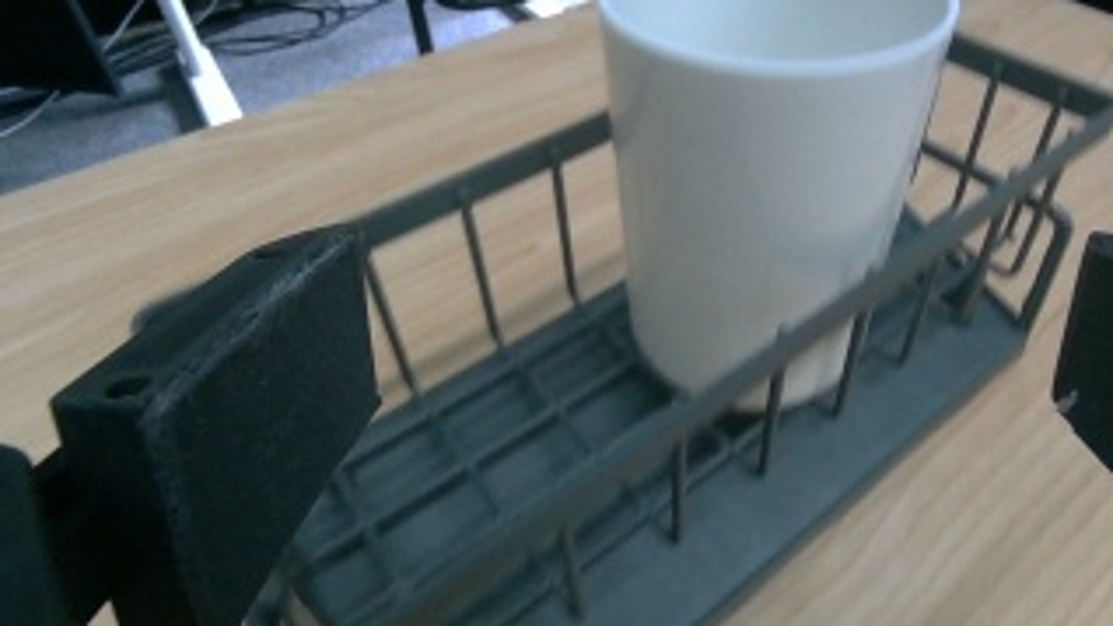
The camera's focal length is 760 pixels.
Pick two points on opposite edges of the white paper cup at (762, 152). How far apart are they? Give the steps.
Actual size ~ 6.0 cm
Opposite edges: (622, 166), (918, 137)
Size in the image = sqrt((918 - 622)**2 + (166 - 137)**2) = 297 px
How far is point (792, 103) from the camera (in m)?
0.132
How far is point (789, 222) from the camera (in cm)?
15.1
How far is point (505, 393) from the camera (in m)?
0.214
